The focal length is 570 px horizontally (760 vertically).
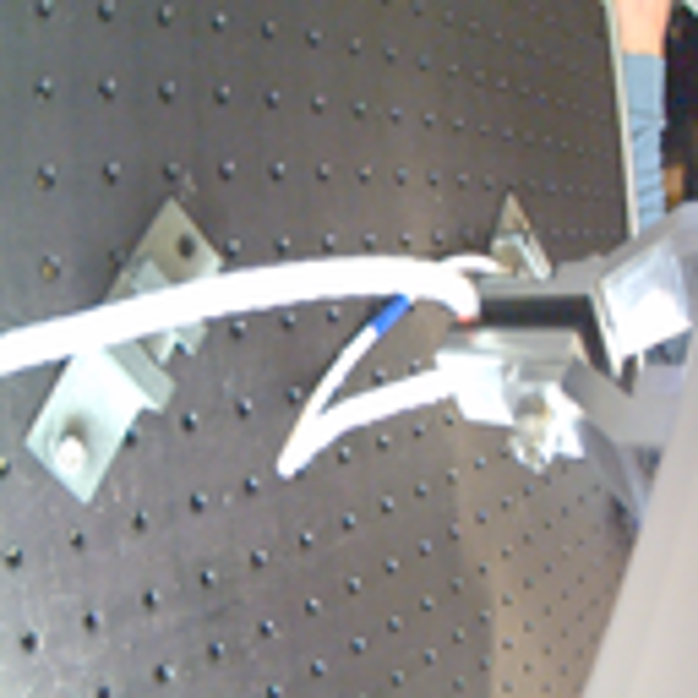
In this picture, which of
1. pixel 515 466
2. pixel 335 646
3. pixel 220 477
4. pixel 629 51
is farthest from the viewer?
pixel 629 51

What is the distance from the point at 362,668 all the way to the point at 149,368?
0.17m

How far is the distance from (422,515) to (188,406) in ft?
0.46

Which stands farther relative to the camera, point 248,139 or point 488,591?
point 488,591

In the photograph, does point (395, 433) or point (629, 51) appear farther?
point (629, 51)

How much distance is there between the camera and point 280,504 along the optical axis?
245 millimetres

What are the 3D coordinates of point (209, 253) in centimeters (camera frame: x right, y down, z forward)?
(-5.3, -2.8, 22.1)

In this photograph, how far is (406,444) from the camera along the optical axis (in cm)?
29.3

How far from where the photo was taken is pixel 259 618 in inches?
9.35

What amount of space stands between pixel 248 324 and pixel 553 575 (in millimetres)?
278

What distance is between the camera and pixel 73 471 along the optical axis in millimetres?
183

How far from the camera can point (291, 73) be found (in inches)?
9.80

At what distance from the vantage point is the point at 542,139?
1.243ft

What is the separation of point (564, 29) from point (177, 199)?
0.34 meters

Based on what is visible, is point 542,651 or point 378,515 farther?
point 542,651

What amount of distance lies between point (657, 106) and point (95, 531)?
698 mm

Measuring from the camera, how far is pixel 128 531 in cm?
20.3

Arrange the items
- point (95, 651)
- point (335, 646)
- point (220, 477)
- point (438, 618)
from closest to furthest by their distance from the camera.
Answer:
1. point (95, 651)
2. point (220, 477)
3. point (335, 646)
4. point (438, 618)

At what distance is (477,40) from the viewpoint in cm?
33.4

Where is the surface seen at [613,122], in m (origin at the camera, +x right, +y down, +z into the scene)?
(0.239, -0.150, 0.456)

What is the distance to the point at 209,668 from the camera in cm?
22.2

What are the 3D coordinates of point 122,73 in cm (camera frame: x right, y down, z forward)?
(-8.5, -7.9, 20.1)

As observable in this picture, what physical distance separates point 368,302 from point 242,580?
0.11m
